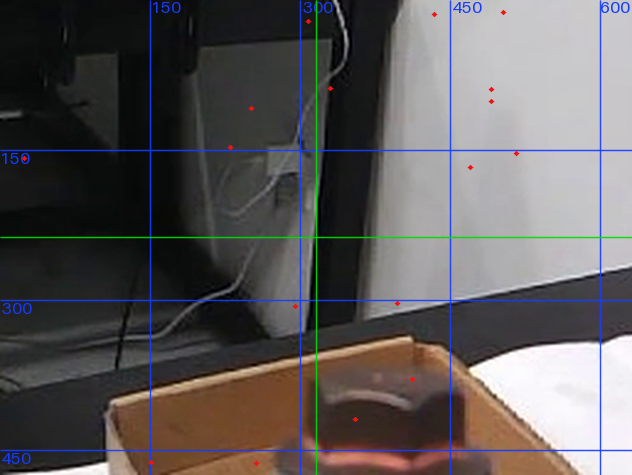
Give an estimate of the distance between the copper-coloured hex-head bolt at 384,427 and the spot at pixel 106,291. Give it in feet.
6.6 feet
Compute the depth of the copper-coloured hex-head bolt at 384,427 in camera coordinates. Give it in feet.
0.4 feet
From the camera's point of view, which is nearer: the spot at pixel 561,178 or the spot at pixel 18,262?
the spot at pixel 561,178
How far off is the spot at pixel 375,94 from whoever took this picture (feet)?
4.9 feet
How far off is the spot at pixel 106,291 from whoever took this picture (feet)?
6.9 feet
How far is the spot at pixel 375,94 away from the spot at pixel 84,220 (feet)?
3.0 feet
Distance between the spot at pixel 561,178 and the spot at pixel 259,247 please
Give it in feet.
2.4 feet
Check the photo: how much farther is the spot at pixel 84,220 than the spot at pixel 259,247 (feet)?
1.2 feet
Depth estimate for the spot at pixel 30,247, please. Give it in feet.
7.3 feet
